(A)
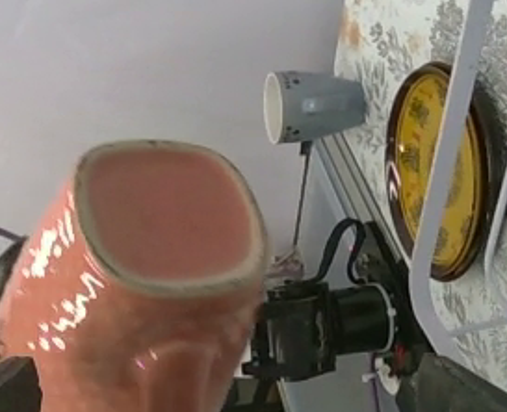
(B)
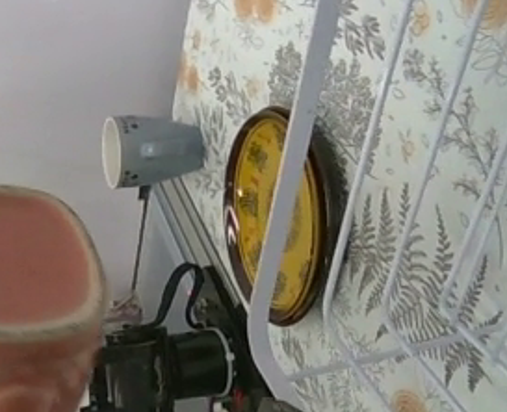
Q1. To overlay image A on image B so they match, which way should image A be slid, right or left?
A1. left

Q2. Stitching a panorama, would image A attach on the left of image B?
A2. yes

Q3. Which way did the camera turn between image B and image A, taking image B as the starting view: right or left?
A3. left

